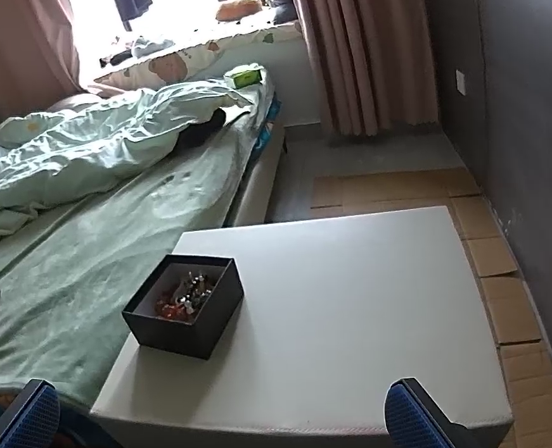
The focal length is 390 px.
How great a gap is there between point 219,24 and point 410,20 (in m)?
1.29

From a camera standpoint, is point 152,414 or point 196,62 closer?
point 152,414

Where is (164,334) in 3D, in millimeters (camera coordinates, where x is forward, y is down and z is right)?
(418, 125, -125)

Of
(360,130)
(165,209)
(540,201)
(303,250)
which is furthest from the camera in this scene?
(360,130)

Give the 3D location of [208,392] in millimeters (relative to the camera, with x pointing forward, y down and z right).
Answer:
(376, 175, -67)

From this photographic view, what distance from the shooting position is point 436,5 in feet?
4.63

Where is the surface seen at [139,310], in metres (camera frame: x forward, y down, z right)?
(0.450, 0.105, -0.166)

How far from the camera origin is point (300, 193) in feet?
5.37

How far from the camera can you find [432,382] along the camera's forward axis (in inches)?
13.05

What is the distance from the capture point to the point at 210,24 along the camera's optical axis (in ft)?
7.76

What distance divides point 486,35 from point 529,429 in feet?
3.56

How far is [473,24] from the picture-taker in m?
1.07

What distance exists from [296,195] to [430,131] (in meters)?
0.87

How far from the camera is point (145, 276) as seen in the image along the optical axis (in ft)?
1.93

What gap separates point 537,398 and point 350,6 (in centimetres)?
161.7

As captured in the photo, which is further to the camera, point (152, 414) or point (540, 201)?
point (540, 201)

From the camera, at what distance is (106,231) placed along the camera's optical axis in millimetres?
745

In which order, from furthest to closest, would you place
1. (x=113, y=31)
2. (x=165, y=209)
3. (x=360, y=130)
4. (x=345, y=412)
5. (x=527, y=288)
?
(x=113, y=31)
(x=360, y=130)
(x=527, y=288)
(x=165, y=209)
(x=345, y=412)

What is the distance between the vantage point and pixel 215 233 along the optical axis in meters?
0.65

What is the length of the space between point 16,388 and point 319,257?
1.508 feet

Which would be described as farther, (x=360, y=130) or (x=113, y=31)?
(x=113, y=31)

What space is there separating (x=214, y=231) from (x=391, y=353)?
1.229 feet

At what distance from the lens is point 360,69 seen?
1.70 metres
